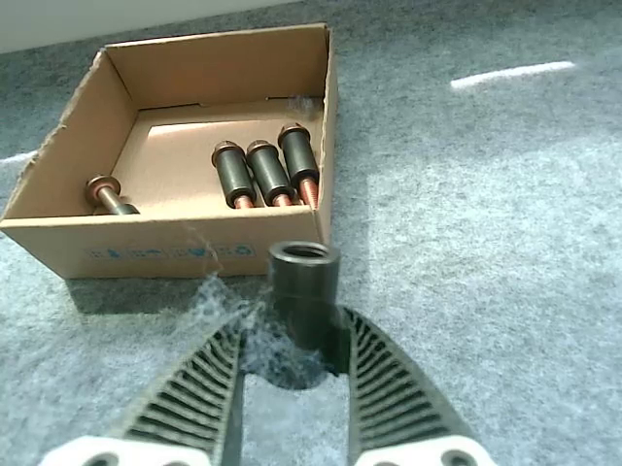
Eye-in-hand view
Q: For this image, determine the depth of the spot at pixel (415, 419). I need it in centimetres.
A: 8.5 cm.
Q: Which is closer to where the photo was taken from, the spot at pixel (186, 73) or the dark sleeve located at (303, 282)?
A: The dark sleeve located at (303, 282).
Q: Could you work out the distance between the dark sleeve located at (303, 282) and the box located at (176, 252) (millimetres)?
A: 131 mm.
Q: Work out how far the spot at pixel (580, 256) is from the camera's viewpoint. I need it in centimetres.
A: 21.5 cm.
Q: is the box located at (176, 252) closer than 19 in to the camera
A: Yes.
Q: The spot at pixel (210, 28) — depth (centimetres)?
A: 40.0 cm.
